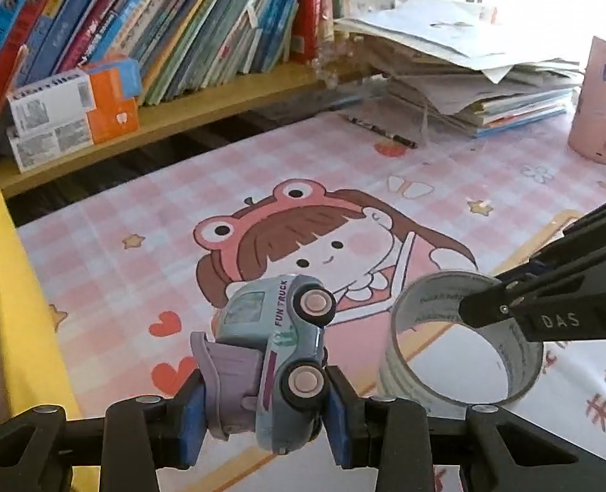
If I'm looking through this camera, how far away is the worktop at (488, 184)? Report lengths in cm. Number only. 47.5
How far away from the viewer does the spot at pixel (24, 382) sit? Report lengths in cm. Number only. 15.7
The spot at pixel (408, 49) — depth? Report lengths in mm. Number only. 529
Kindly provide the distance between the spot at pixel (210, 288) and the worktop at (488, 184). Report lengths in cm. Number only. 31.3
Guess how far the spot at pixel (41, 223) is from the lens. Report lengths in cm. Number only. 42.5
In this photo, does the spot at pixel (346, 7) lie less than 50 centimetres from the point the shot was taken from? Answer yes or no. no
